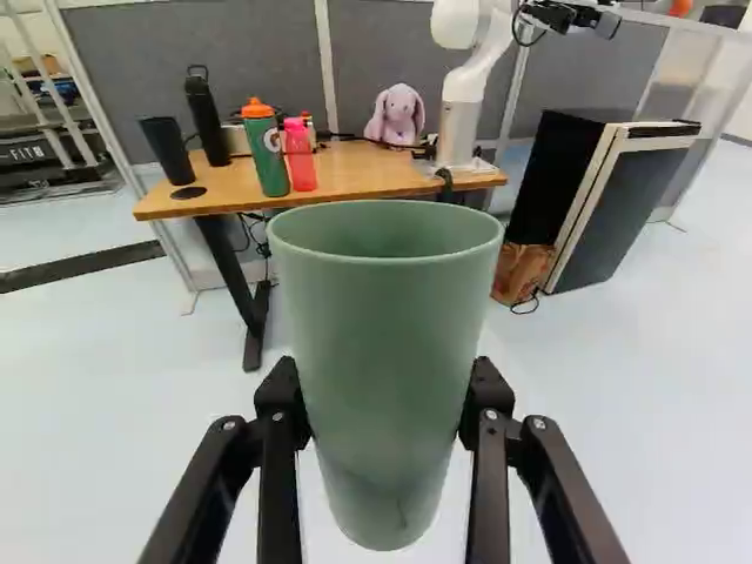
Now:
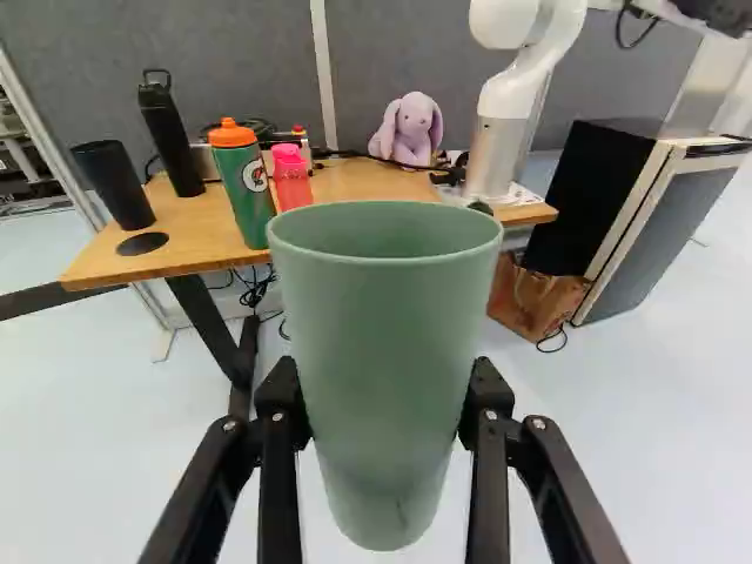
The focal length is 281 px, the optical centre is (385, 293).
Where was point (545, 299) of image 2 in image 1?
[517, 266]
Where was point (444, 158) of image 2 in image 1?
[425, 139]
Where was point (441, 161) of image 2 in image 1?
[423, 142]
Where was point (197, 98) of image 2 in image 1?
[225, 89]
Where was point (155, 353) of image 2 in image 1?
[183, 307]
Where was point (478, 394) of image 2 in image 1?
on the gripper
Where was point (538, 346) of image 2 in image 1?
[512, 309]
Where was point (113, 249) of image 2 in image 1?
[168, 195]
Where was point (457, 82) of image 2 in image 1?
[440, 77]
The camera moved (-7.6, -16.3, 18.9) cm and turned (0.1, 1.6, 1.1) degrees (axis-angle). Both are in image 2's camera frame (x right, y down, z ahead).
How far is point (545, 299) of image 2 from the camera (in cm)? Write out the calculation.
Match in image 1: (517, 266)
Lens distortion: small
With the camera's turn undone = (517, 266) rotated by (-0.1, -1.6, -1.1) degrees = (507, 264)
Parallax in x = 507 − 545 = -38 px
Pixels from centre = 507 − 385 = 122 px
Depth = (focal length × move right − pixels from centre × move ahead) ÷ parallax = (281 × (-7.6) − 122 × 18.9) ÷ (-38) = (-2135.6 − 2305.8) ÷ (-38) = -4441.4 ÷ (-38) = 116.9 cm
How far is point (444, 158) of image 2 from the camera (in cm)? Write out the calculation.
Match in image 1: (425, 139)
Lens distortion: small
With the camera's turn undone = (425, 139) rotated by (-0.1, -1.6, -1.1) degrees = (414, 140)
Parallax in x = 414 − 444 = -30 px
Pixels from centre = 414 − 385 = 29 px
Depth = (focal length × move right − pixels from centre × move ahead) ÷ parallax = (281 × (-7.6) − 29 × 18.9) ÷ (-30) = (-2135.6 − 548.1) ÷ (-30) = -2683.7 ÷ (-30) = 89.5 cm
